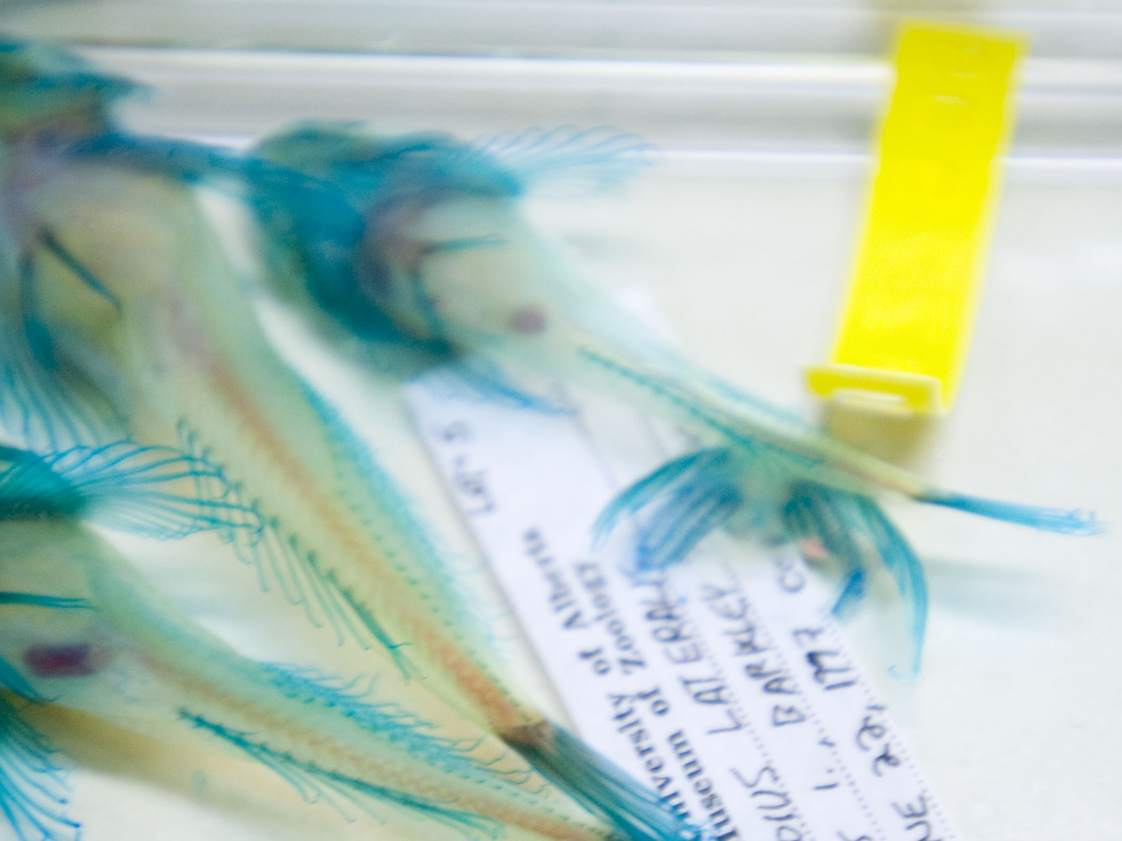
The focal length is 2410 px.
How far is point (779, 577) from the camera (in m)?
0.158
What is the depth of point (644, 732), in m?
0.155
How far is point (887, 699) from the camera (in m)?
0.155
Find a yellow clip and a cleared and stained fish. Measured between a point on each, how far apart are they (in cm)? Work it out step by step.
Yellow clip: pixel (925, 219), depth ≈ 16.6 cm
Cleared and stained fish: pixel (74, 638), depth ≈ 15.5 cm
Offset across the image ≈ 6.3 cm
Depth offset = 16.6 - 15.5 = 1.1 cm
Total distance = √(offset across the image² + depth offset²) = √(6.3² + 1.1²) = 6.4 cm
